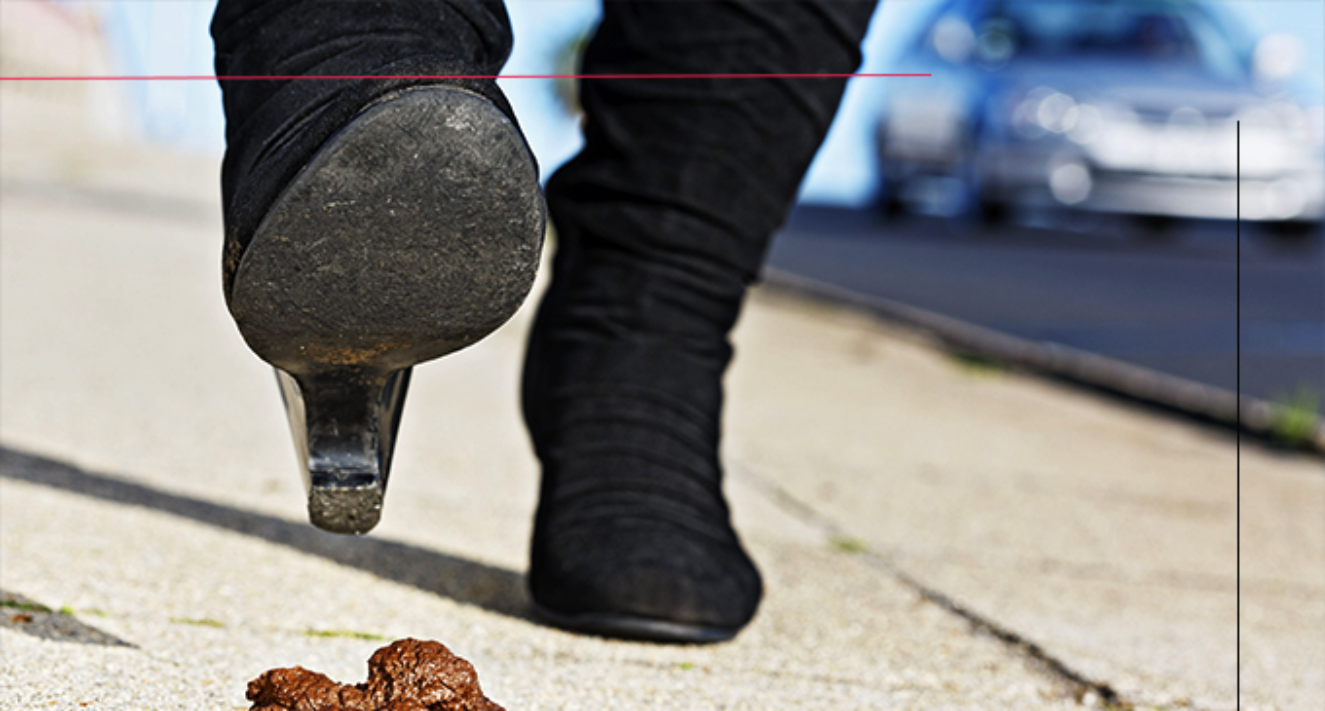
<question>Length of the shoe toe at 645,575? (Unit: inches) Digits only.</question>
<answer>3.4</answer>
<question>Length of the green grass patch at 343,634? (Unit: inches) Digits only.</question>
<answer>1.1</answer>
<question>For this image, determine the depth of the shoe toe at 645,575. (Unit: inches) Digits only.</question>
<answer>31.5</answer>
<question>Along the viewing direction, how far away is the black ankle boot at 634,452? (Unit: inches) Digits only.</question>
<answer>33.1</answer>
